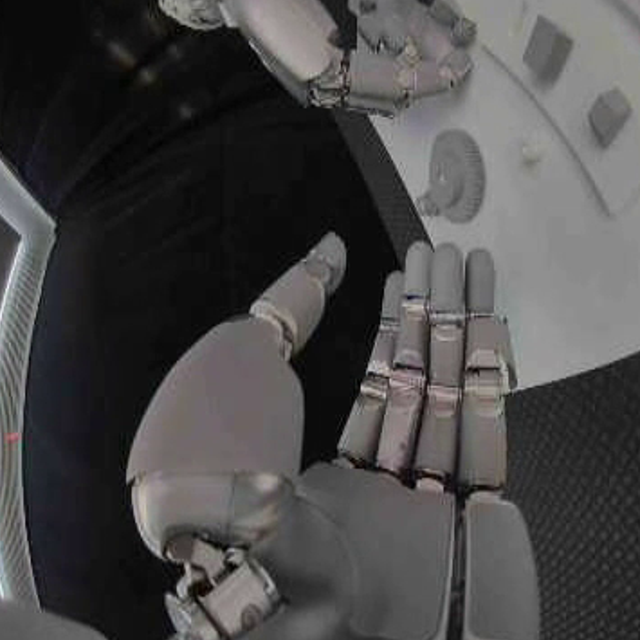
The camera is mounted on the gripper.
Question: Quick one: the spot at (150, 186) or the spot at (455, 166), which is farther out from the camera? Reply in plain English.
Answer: Of the spot at (455, 166) and the spot at (150, 186), the one with the larger depth is the spot at (150, 186).

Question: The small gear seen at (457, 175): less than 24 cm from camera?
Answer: Yep.

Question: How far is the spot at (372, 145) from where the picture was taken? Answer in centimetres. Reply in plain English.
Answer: The range from the camera to the spot at (372, 145) is 31.6 cm.

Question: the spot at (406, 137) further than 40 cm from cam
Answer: Nope.

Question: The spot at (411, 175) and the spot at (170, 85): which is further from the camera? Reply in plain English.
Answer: Between the spot at (170, 85) and the spot at (411, 175), the one that lies farther from the camera is the spot at (170, 85).

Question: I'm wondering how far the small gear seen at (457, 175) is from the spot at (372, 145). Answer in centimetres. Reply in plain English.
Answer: In the real scene, the spot at (372, 145) and the small gear seen at (457, 175) are separated by 20.8 cm, point to point.

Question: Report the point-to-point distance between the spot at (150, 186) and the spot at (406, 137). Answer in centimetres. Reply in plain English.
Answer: The real-world distance between the spot at (150, 186) and the spot at (406, 137) is approximately 109.5 cm.

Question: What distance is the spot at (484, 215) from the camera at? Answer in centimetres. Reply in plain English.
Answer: The spot at (484, 215) sits 14.8 cm from the camera.

